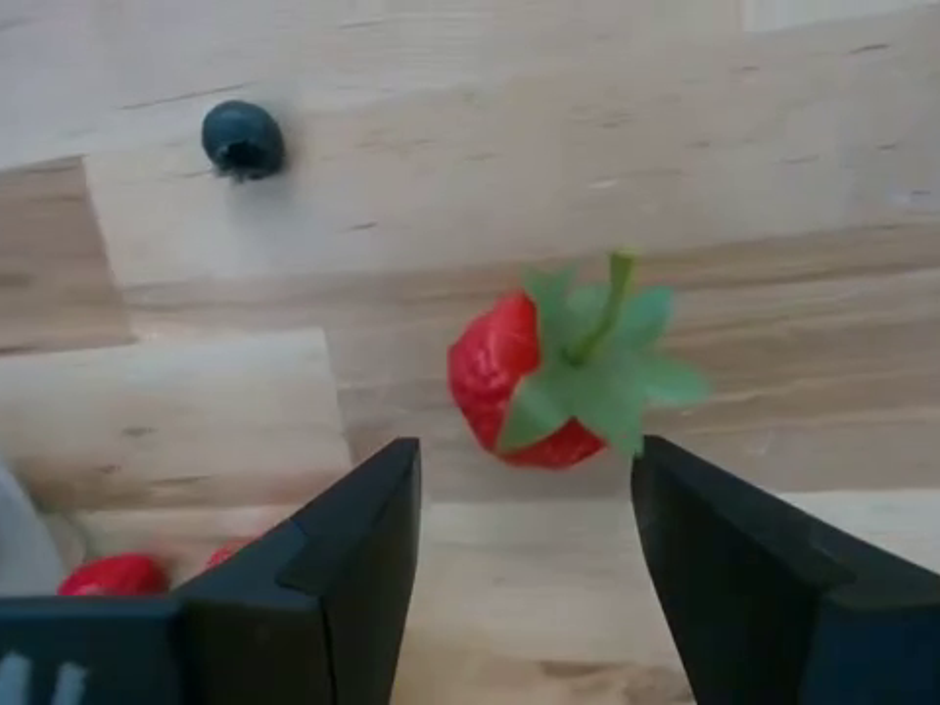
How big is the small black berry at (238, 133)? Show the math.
Actual span ≈ 1.5 cm
Edge pixels: (223, 103), (260, 176)
Span in the image = sqrt((260 - 223)^2 + (176 - 103)^2) = 82 px
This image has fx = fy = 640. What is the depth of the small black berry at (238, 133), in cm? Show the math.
Distance = focal length * actual span / span in the image = 640 * 1.5 / 82 = 11.7 cm
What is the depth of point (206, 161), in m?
0.14
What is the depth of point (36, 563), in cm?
16.3
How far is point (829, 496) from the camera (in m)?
0.13
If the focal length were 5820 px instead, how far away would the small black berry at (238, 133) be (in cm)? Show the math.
Distance = focal length * actual span / span in the image = 5820 * 1.5 / 82 = 106.5 cm
